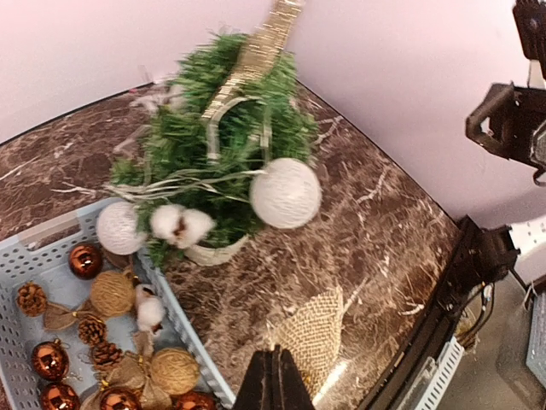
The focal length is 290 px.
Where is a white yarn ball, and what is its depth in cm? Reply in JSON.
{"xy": [285, 194], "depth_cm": 19.5}
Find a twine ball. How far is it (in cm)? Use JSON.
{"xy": [173, 367], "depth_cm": 25.6}
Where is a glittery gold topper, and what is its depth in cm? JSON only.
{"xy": [258, 55], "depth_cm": 16.2}
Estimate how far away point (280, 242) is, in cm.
44.4
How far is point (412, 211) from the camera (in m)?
0.573
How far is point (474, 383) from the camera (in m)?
0.368
